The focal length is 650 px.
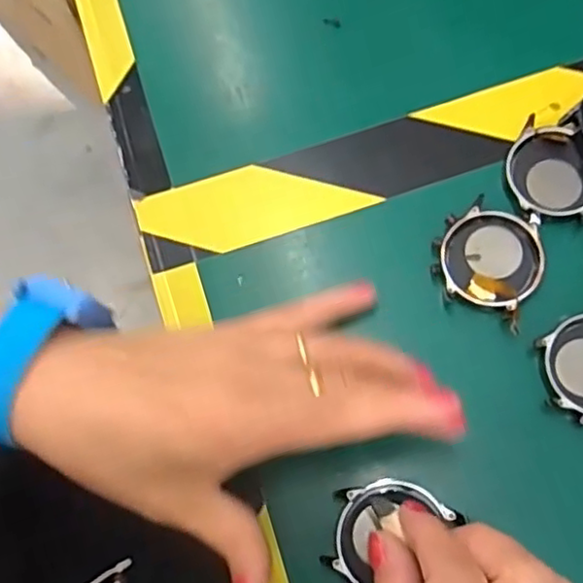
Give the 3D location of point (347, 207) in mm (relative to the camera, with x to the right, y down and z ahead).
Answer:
(26, -38, 303)

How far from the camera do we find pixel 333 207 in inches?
11.93

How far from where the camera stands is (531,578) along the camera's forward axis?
0.185 meters

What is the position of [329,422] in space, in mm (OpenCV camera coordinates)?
(12, 42, 207)

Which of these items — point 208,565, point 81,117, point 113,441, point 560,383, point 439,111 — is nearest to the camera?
point 113,441

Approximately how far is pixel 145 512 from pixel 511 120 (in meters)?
0.238

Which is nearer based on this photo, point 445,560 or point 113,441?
point 445,560

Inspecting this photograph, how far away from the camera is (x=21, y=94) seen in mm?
1303

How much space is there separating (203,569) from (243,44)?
0.803m

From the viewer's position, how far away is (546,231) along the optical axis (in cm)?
28.7

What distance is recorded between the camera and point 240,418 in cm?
21.3

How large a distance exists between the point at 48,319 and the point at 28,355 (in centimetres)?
1.5

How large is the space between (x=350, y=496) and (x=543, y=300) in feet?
0.391

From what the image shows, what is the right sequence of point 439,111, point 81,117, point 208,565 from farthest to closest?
point 81,117 > point 208,565 > point 439,111

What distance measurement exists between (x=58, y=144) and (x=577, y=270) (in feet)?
3.916

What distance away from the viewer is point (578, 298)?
27.3 centimetres

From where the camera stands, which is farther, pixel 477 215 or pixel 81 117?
pixel 81 117

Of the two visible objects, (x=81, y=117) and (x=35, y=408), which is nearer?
(x=35, y=408)

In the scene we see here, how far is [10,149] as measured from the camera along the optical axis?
129.6cm

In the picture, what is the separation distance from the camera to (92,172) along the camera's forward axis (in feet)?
4.358

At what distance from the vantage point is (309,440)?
211mm

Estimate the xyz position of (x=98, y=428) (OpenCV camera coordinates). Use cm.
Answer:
(-6.5, 4.7, 22.3)

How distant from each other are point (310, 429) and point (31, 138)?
123.3 centimetres
